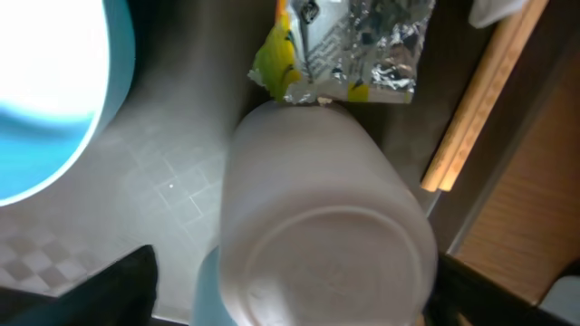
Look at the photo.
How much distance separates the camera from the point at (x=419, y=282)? 7.2 centimeters.
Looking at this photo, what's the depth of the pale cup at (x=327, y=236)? 6.7 centimeters.
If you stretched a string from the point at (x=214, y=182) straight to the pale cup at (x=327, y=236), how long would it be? 9.6 centimeters.
